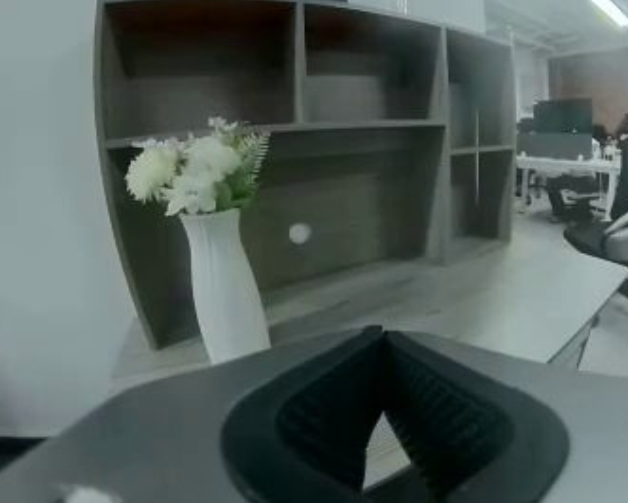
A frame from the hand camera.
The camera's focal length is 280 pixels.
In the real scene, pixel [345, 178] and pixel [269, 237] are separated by 22.1 centimeters, point to point.
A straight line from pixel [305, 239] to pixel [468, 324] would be 39.8 centimeters long.
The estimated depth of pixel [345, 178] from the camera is 65.7 centimeters.
